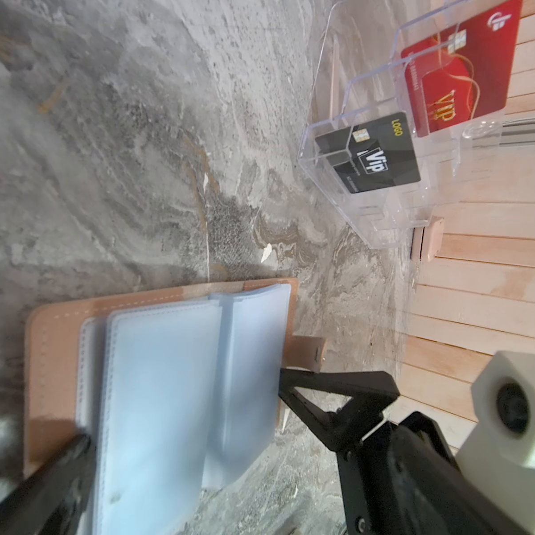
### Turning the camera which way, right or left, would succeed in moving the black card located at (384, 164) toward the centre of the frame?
Right

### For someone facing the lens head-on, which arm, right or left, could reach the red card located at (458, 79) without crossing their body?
Left

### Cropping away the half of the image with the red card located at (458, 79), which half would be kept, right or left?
Left

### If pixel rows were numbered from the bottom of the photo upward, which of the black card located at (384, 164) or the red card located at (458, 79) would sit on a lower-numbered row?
The black card

